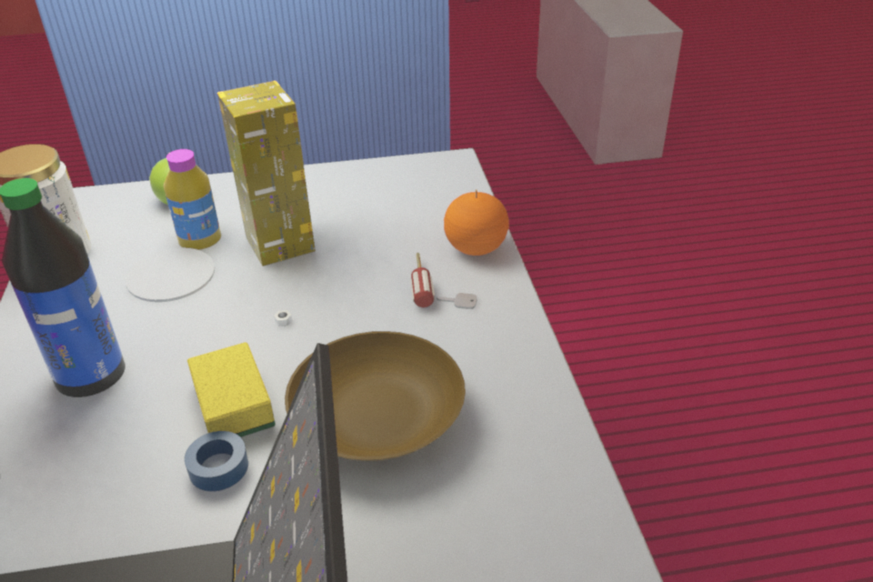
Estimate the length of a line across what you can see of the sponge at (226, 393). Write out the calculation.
True size ≈ 5.8 cm
Endpoints: (199, 402), (263, 383)
Size in the image = √((263 − 199)² + (402 − 383)²) = 67 px
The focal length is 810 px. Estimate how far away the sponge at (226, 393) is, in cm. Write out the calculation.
Depth = focal length × true size / size in the image = 810 × 5.8 / 67 = 70.1 cm
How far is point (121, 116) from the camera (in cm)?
130.8
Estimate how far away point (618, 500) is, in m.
0.675
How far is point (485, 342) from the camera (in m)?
0.835
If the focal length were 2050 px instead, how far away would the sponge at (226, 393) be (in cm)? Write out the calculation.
Depth = focal length × true size / size in the image = 2050 × 5.8 / 67 = 177.5 cm
